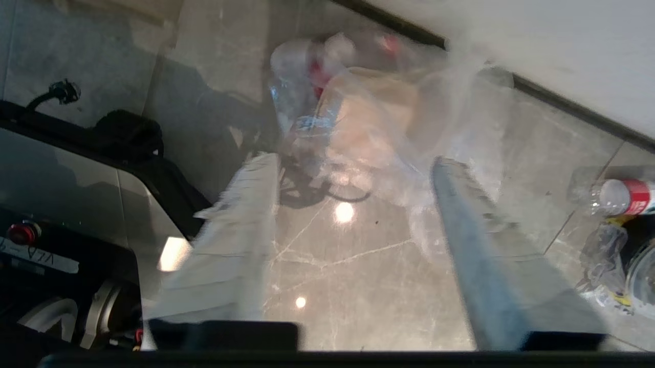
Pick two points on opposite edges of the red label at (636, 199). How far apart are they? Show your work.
Physical size ≈ 6.1 cm
Opposite edges: (635, 180), (638, 214)
Size in the image = √((638 − 635)² + (214 − 180)²) = 34 px
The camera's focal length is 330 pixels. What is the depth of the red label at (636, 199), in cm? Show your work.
Distance from the camera = focal length × physical size ÷ size in the image = 330 × 6.1 ÷ 34 = 59.2 cm
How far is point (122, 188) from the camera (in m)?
0.38
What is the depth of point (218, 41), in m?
0.57
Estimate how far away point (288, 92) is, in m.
0.56
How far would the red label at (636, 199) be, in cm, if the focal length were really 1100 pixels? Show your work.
Distance from the camera = focal length × physical size ÷ size in the image = 1100 × 6.1 ÷ 34 = 197.4 cm
